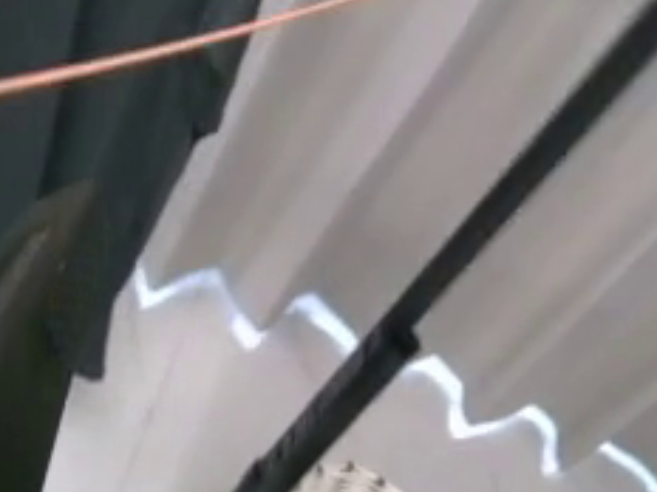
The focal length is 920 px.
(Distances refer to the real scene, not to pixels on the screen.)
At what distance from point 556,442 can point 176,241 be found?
2.600 ft

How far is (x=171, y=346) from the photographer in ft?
4.649

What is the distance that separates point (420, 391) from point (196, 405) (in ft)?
1.380

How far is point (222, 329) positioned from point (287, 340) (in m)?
0.113

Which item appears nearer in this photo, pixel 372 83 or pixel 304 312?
pixel 372 83

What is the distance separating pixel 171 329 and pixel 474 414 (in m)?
0.557

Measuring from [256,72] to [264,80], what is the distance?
16 mm

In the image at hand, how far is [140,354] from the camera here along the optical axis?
4.541 ft

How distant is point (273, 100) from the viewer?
1.184 metres

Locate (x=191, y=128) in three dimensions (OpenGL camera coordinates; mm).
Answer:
(-106, 93, -723)

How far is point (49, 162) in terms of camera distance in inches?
24.54

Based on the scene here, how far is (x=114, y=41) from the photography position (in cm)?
57.9

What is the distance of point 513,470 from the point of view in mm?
1591

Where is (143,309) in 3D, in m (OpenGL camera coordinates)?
(-0.284, -0.098, -1.436)

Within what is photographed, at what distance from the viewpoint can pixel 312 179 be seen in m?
1.318

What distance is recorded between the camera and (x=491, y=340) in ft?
4.992

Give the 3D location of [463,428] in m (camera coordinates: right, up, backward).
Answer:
(0.240, -0.320, -1.593)

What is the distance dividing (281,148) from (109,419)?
0.454 meters

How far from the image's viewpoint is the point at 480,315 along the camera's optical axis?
1483mm
